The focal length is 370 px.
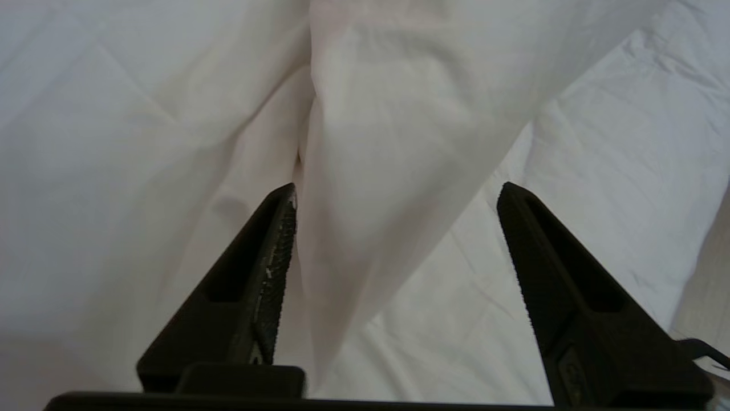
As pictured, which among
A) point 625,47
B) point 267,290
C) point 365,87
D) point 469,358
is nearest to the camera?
point 267,290

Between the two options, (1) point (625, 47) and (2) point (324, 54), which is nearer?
(2) point (324, 54)

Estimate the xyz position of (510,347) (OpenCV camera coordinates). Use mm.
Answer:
(100, 95, 255)

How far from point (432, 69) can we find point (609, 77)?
1.115 ft

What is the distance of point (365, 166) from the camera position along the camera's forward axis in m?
0.130

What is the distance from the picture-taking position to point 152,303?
0.144 meters

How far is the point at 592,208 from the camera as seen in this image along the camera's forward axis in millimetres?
311

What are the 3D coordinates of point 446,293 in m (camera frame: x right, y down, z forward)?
(0.058, 0.059, 0.265)

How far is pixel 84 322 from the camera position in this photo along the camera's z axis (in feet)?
0.452

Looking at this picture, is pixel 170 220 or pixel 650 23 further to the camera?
pixel 650 23

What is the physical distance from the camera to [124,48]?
0.158m

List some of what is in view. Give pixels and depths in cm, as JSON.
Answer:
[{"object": "duvet", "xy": [388, 126], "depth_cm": 13.1}]

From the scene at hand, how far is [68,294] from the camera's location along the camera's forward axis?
0.450 feet

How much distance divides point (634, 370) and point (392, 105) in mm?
100

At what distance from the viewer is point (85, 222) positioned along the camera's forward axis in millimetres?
142

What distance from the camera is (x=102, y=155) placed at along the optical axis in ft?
0.482

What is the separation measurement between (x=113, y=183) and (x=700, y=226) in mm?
465

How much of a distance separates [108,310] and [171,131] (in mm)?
74
